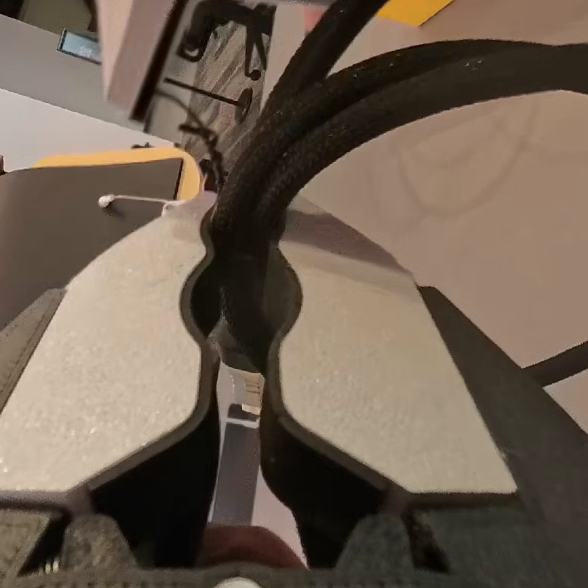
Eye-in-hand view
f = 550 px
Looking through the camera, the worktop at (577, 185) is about 0.324m away.
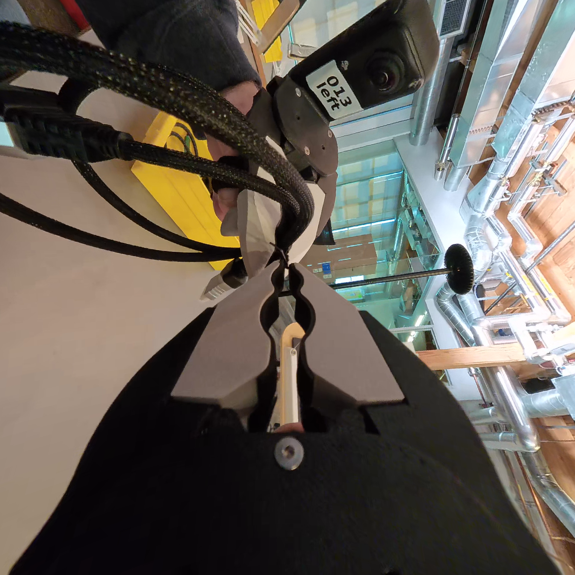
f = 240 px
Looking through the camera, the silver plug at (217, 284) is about 0.178m away.
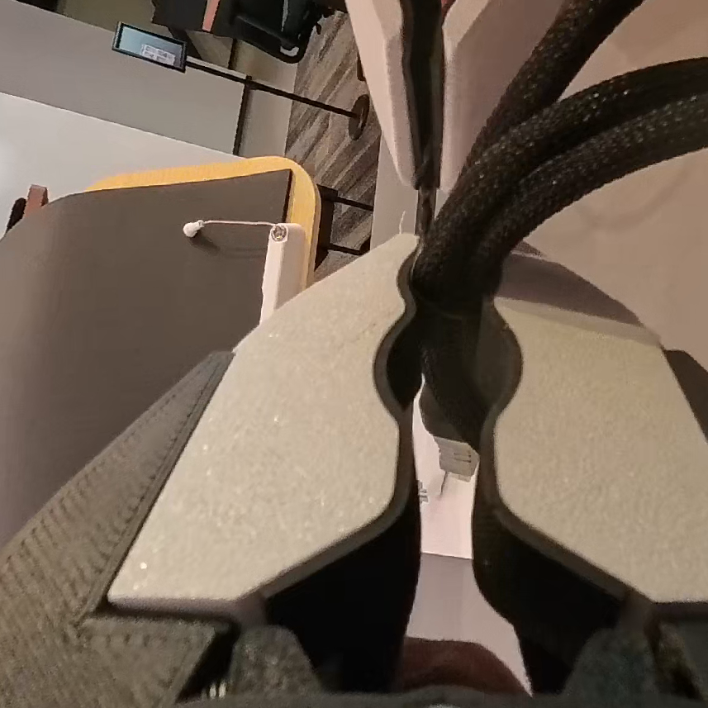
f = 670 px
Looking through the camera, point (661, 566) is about 0.064m away.
